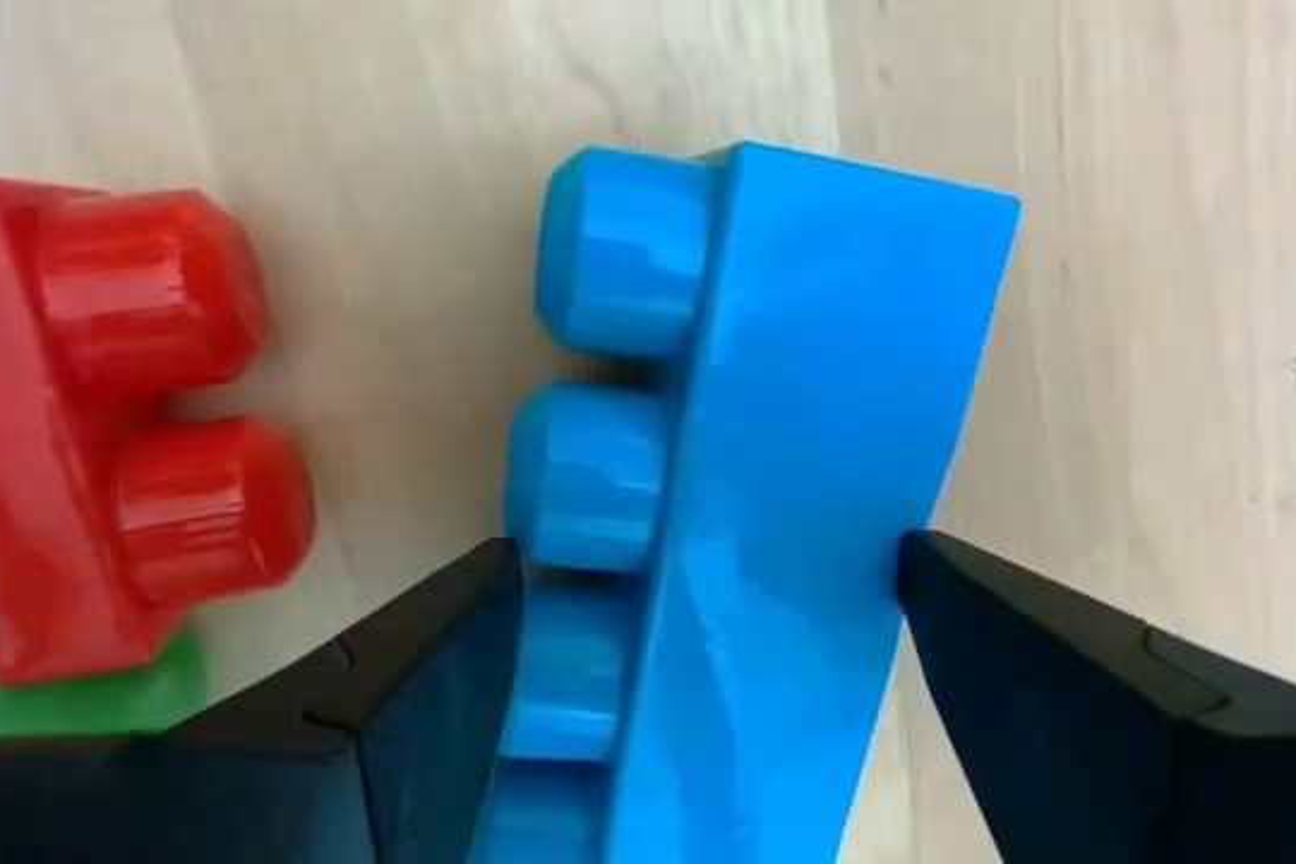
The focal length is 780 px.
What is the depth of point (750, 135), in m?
0.118
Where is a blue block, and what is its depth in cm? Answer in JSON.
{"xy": [781, 272], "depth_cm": 9.1}
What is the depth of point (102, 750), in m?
0.035
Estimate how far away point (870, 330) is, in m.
0.094
